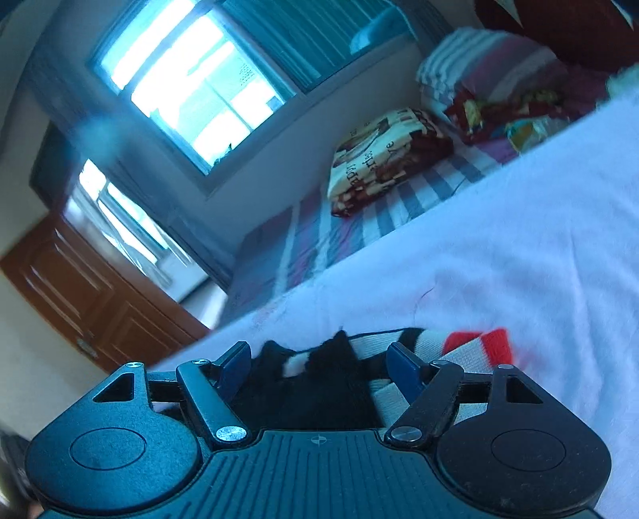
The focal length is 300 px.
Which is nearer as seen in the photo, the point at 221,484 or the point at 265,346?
the point at 221,484

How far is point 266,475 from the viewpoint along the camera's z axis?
45 mm

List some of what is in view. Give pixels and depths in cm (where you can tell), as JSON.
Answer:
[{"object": "window", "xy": [191, 88]}, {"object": "folded printed blanket", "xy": [379, 159], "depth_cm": 95.3}, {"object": "small garment", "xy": [459, 351], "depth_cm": 15.3}, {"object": "brown door", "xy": [80, 295], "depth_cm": 173.6}]

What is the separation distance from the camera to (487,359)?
0.454 feet

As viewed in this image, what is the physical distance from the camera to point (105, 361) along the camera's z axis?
5.622ft

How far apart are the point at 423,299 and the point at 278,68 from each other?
5.381ft

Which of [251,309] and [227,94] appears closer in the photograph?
[251,309]

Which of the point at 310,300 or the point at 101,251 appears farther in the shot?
the point at 101,251

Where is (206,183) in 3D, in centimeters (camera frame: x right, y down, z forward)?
(-72.1, -58.6, 173.7)

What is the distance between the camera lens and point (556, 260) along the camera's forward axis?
0.151m

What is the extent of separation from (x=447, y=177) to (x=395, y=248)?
66.7 cm

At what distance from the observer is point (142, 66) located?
126.9 cm

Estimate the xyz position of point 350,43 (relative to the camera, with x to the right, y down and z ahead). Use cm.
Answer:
(19.1, -144.9, 142.8)

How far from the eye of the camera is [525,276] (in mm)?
163

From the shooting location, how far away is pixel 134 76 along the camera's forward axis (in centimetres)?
129.8

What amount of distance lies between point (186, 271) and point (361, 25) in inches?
134.94

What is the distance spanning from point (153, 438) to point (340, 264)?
0.993 ft

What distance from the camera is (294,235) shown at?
1.360m
